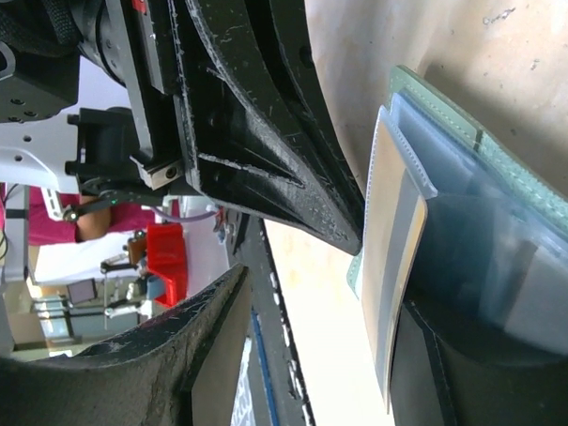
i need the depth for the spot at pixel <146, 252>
93.8 centimeters
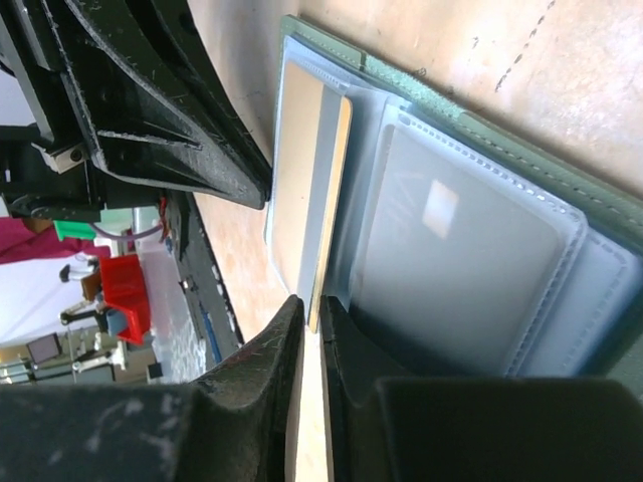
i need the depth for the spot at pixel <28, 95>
18.3 centimeters
